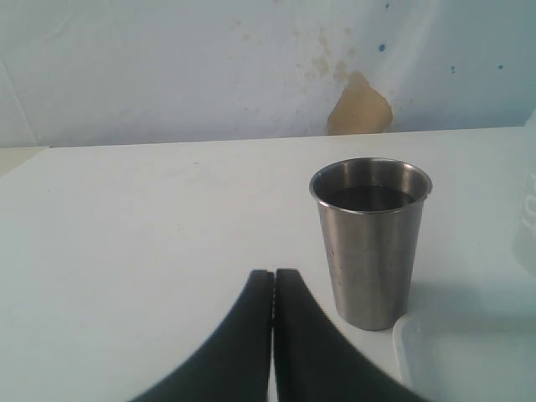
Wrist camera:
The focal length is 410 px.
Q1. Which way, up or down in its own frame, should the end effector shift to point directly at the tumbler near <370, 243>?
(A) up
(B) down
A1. B

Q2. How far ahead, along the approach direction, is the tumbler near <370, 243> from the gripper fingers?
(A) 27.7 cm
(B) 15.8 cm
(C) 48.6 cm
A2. B

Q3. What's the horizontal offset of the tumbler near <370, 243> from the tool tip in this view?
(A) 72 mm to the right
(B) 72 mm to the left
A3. A

